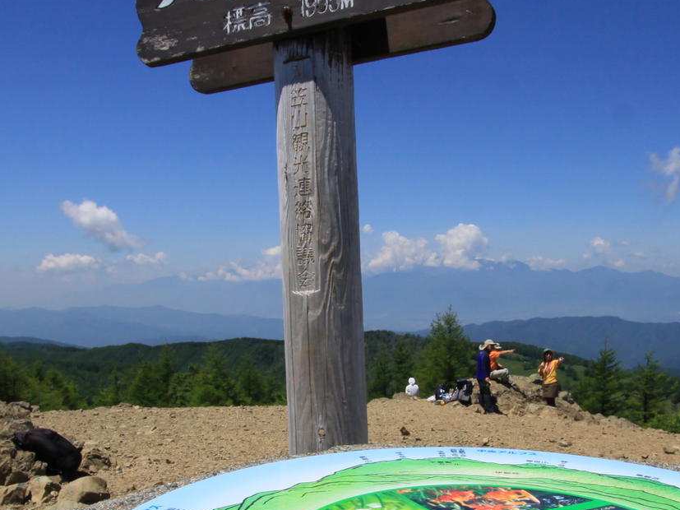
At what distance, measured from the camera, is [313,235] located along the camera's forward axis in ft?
14.7

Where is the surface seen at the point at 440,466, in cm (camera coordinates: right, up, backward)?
(58, -121, -370)

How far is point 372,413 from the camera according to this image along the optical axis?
11190mm

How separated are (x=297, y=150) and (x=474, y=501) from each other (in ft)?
8.31

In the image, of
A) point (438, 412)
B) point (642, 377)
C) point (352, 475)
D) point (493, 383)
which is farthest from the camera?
point (642, 377)

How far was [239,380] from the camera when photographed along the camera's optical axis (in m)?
42.1

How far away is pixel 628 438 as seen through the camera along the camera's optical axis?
9550 mm

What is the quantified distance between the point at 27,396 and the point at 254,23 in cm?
3631

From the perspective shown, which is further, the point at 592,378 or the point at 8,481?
the point at 592,378

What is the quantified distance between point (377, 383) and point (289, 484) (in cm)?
3965

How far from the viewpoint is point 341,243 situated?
4479 millimetres

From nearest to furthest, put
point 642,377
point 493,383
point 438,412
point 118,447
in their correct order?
point 118,447, point 438,412, point 493,383, point 642,377

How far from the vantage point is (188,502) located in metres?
3.16

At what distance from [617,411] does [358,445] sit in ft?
116

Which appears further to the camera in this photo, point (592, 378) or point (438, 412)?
point (592, 378)

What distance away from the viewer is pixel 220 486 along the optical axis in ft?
11.1

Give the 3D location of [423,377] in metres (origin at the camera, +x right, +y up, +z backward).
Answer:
(4.46, -6.60, -34.97)

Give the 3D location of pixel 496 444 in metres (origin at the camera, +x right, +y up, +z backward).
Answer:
(2.05, -2.49, -8.48)

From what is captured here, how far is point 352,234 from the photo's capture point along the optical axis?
4.54 metres

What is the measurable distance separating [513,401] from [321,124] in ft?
33.1

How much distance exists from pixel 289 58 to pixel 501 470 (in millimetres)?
2932

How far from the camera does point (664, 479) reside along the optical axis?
3549 mm

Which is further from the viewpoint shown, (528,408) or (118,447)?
(528,408)
